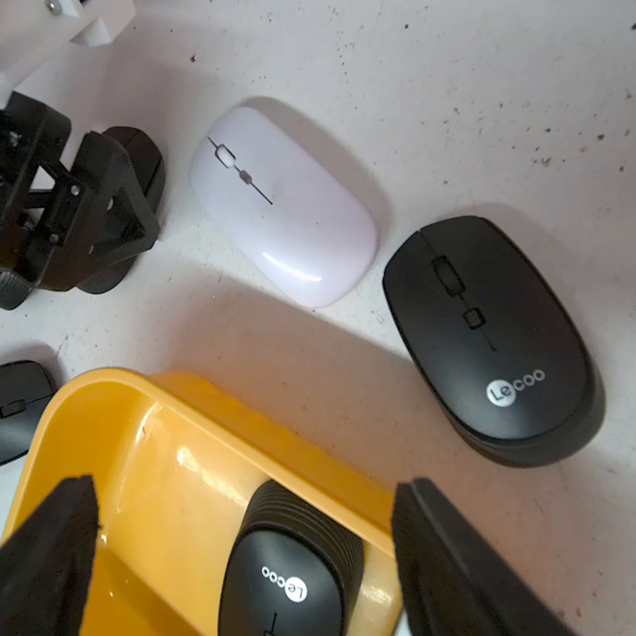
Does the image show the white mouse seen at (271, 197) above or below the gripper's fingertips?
The white mouse seen at (271, 197) appears above the gripper's fingertips in the image.
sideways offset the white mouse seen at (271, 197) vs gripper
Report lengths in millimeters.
Just about 6 mm to the right.
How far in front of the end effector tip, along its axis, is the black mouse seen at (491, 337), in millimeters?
78 mm from the fingertips.
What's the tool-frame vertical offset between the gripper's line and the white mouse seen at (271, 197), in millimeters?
Moving 15 mm up aligns it.
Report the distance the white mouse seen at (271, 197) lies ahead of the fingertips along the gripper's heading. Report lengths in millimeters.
I'd say 147 mm.
